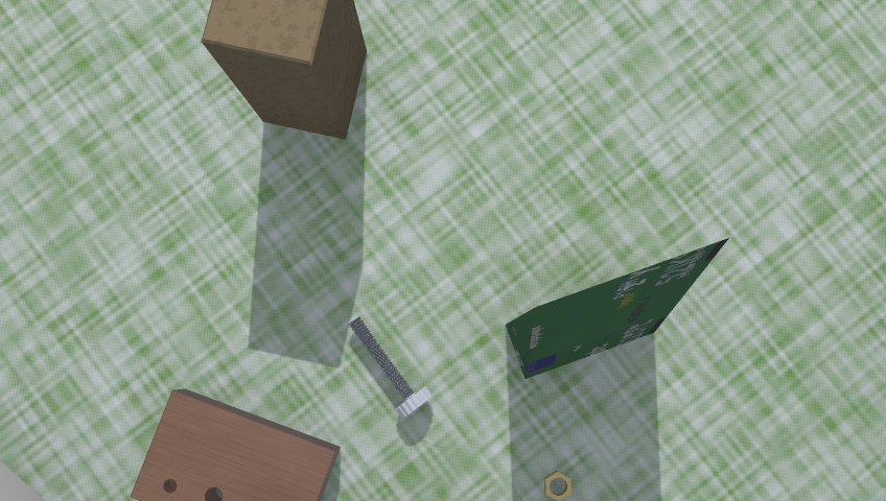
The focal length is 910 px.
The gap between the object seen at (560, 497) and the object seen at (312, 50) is 15.3 cm.
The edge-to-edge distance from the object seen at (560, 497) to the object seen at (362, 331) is 5.3 cm.
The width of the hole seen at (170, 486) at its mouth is 0.5 cm.
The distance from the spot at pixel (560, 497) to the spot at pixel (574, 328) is 9.1 cm.
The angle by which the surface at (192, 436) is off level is 0°.
